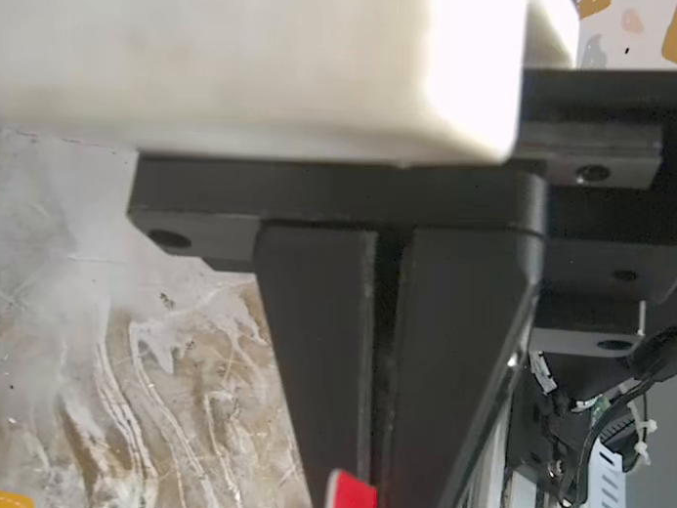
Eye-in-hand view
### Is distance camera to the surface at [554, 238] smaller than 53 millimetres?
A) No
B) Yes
A

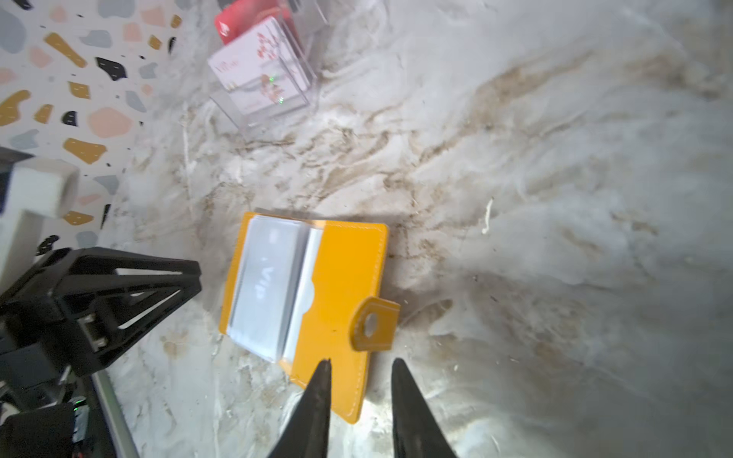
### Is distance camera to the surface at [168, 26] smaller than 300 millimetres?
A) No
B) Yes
A

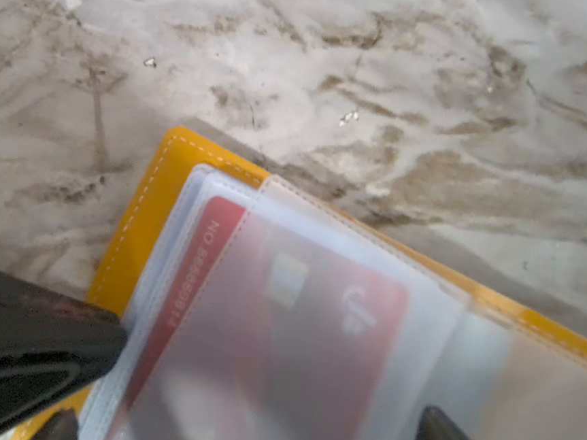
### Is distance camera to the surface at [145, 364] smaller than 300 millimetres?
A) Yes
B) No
A

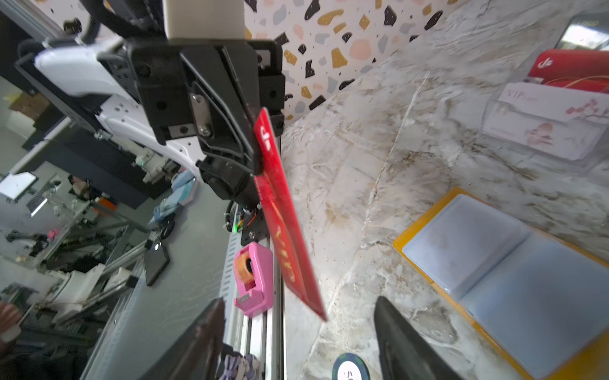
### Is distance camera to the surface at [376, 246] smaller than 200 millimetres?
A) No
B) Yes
A

